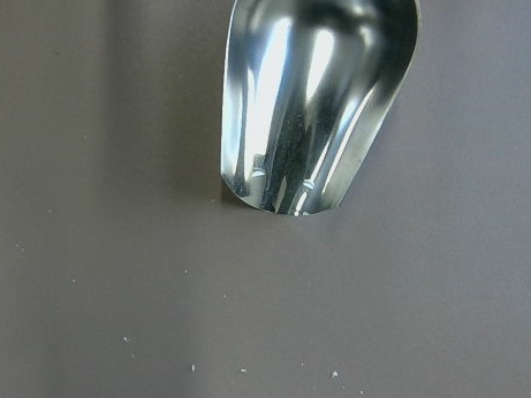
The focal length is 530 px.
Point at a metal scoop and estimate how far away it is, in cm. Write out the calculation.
Pixel: (325, 18)
Edge pixels: (227, 48), (401, 82)
Size in pixels = √((401 - 227)² + (82 - 48)²) = 177 px
Real size ≈ 9.4 cm
Depth = focal length · real size / size in pixels = 530 · 9.4 / 177 = 28.1 cm
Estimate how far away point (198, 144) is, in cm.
31.9
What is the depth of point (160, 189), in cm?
31.9
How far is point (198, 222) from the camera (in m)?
0.316
